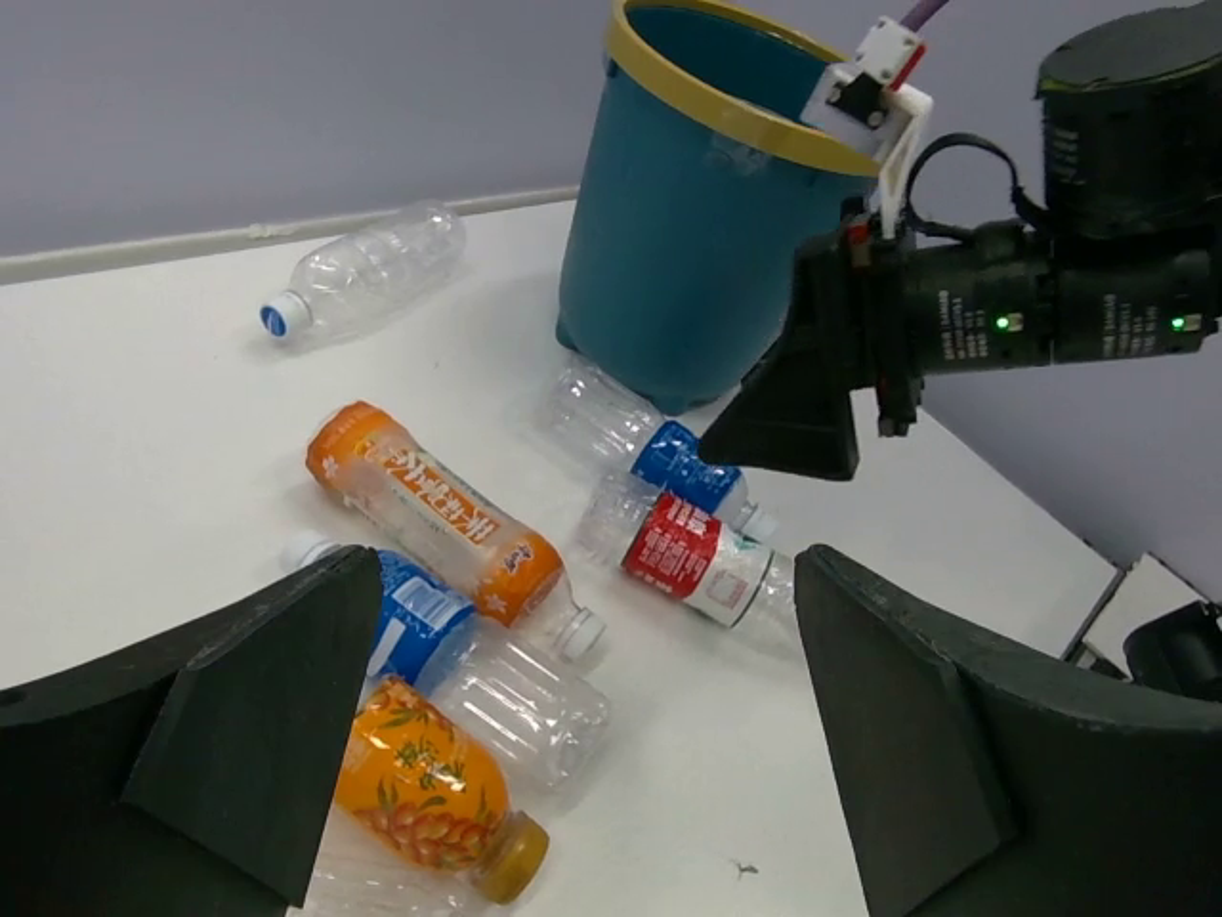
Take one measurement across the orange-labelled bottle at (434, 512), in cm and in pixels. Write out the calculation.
Physical span ≈ 21.7 cm
Edges: (325, 424), (594, 641)
Span in the image = √((594 - 325)² + (641 - 424)²) = 346 px
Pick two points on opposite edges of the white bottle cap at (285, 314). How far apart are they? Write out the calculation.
Physical span ≈ 3.6 cm
Edges: (265, 328), (305, 302)
Span in the image = √((305 - 265)² + (328 - 302)²) = 48 px
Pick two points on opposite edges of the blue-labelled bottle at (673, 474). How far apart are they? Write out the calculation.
Physical span ≈ 21.9 cm
Edges: (550, 392), (768, 537)
Span in the image = √((768 - 550)² + (537 - 392)²) = 262 px
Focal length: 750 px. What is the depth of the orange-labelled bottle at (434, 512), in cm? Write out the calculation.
Depth = focal length · physical span / span in the image = 750 · 21.7 / 346 = 47.0 cm
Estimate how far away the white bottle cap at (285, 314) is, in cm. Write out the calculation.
Depth = focal length · physical span / span in the image = 750 · 3.6 / 48 = 56.2 cm
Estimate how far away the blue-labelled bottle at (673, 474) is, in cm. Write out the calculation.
Depth = focal length · physical span / span in the image = 750 · 21.9 / 262 = 62.7 cm
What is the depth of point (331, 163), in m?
0.700
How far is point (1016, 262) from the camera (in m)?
0.284
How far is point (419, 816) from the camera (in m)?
0.338
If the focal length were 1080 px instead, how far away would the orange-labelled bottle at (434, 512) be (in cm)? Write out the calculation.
Depth = focal length · physical span / span in the image = 1080 · 21.7 / 346 = 67.7 cm
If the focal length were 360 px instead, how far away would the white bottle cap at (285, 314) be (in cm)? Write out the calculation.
Depth = focal length · physical span / span in the image = 360 · 3.6 / 48 = 27.0 cm
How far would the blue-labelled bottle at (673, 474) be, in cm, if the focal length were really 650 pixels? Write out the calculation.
Depth = focal length · physical span / span in the image = 650 · 21.9 / 262 = 54.3 cm
